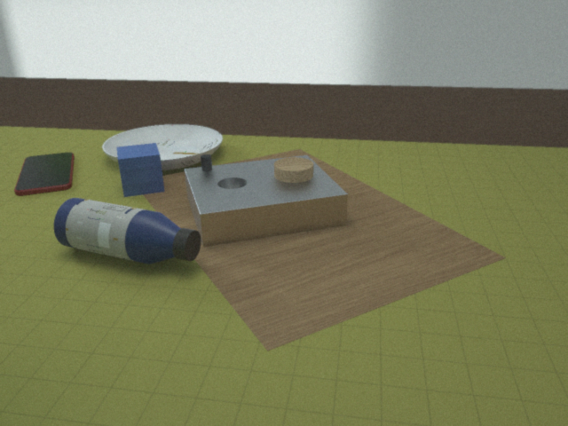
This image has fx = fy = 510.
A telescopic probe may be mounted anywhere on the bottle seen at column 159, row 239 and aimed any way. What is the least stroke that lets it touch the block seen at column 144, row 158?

Roughly 97mm.

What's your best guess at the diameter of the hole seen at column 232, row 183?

Roughly 35mm.

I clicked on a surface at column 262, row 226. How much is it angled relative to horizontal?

Roughly 90 deg.

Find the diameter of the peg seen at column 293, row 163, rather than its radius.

Roughly 47mm.

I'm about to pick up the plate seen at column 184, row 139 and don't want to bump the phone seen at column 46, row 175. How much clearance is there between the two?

Roughly 47mm.

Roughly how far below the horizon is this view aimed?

Roughly 26 deg.

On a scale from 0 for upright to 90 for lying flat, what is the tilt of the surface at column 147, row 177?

Roughly 0 deg.

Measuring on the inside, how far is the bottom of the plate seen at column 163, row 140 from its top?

Roughly 20mm.

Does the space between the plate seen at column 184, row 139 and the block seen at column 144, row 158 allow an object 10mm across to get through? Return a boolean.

False

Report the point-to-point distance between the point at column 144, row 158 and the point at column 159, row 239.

Roughly 197mm.

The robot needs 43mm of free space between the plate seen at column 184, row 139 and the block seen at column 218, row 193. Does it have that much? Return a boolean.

True

